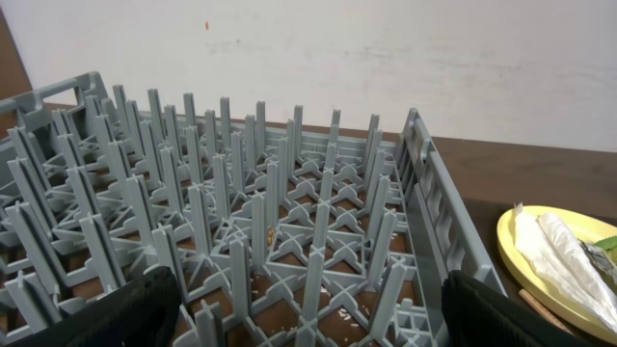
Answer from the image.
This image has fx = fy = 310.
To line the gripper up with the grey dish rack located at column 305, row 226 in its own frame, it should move 6 mm left and 137 mm down.
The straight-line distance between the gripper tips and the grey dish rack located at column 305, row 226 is 262 mm.
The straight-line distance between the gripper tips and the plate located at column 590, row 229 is 434 mm.
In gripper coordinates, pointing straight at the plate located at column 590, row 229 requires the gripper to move down.
